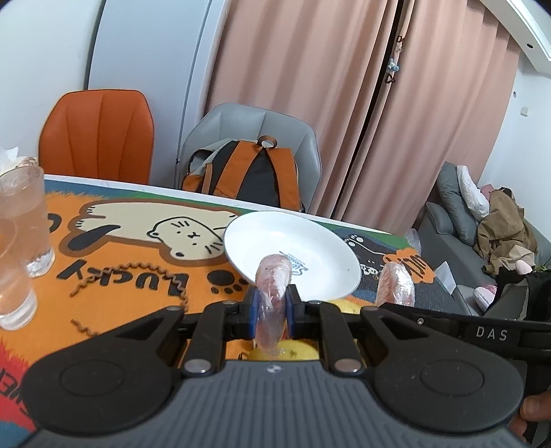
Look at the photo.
which is nearer, pixel [158, 347] or pixel [388, 230]

Pixel [158, 347].

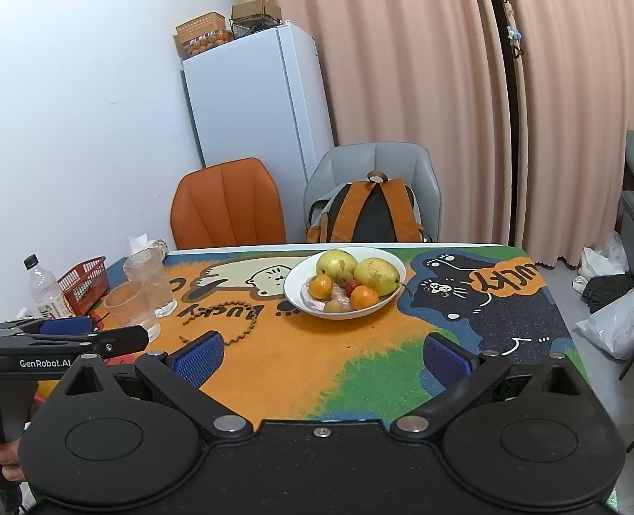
which is nearer, pixel [282, 360] or pixel [145, 106]

Pixel [282, 360].

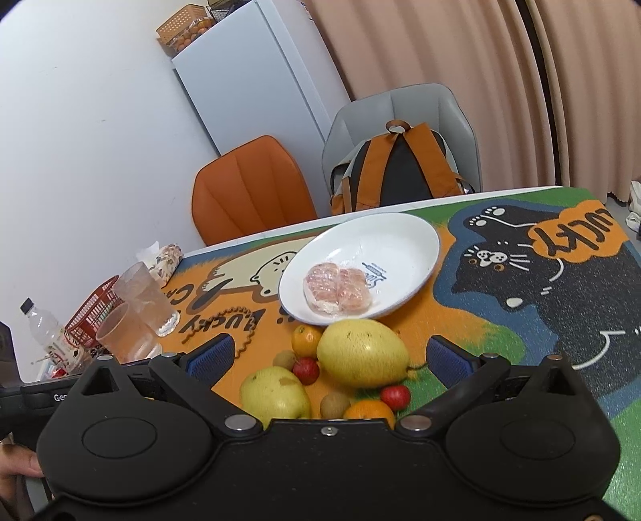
which is nearer, pixel [291, 165] or pixel [407, 381]

Pixel [407, 381].

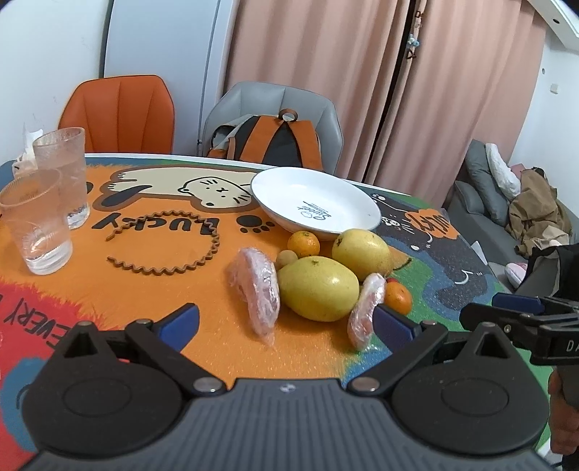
which is nearer, pixel [232, 199] or pixel [82, 266]

Pixel [82, 266].

